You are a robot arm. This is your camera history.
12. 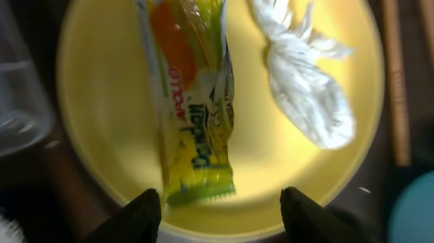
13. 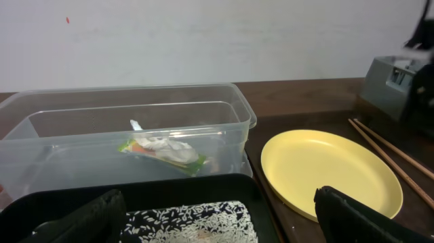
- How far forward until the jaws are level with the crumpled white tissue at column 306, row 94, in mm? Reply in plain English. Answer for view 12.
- Looks like 51 millimetres.
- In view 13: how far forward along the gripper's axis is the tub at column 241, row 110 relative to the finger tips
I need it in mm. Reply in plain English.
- 204 millimetres along the approach axis.
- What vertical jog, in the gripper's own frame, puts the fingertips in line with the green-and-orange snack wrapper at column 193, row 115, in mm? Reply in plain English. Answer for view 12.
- Nudge it 18 millimetres up.
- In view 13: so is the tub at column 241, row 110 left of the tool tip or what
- no
